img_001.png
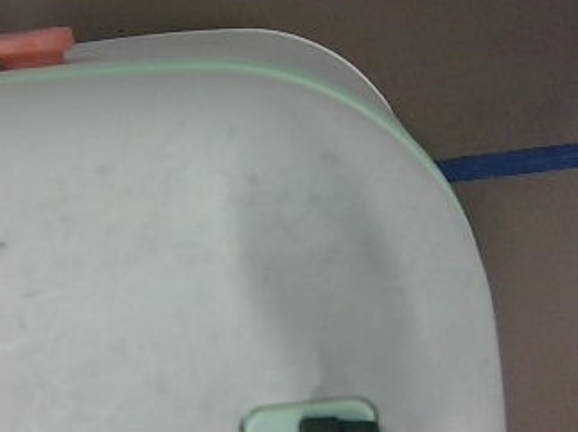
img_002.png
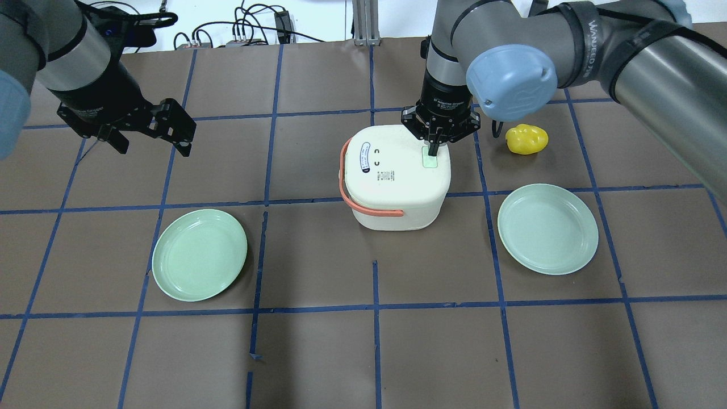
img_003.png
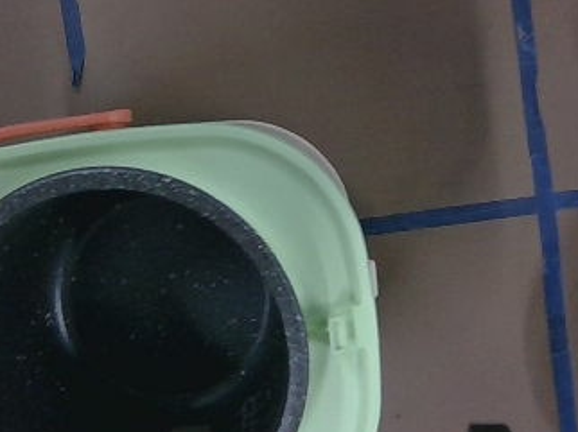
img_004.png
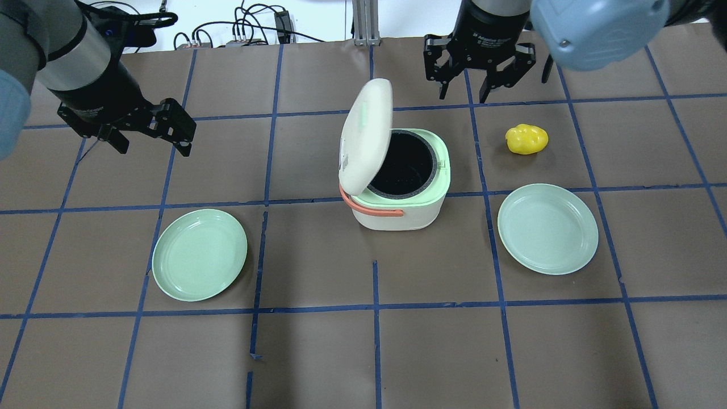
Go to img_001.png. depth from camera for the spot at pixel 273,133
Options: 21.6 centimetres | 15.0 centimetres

15.0 centimetres

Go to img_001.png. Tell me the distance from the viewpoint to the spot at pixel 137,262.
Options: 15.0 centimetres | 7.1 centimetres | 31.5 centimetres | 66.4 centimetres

15.0 centimetres

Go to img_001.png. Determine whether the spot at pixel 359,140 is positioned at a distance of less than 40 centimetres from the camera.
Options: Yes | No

Yes

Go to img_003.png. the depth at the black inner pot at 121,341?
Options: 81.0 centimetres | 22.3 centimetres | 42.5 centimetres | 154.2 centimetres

42.5 centimetres

